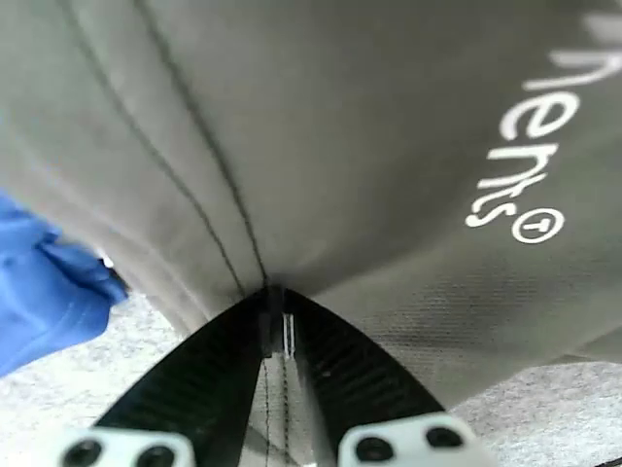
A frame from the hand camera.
real distance the point at x=175, y=199 to the point at x=361, y=77 (cm): 5
the point at x=293, y=309 observed depth (cm): 12
camera-to-point at x=209, y=438 distance (cm): 8
lens-to-point at x=361, y=77 distance (cm): 9
depth to the point at x=175, y=199 (cm): 10
sensor-to-point at x=374, y=66 distance (cm): 9
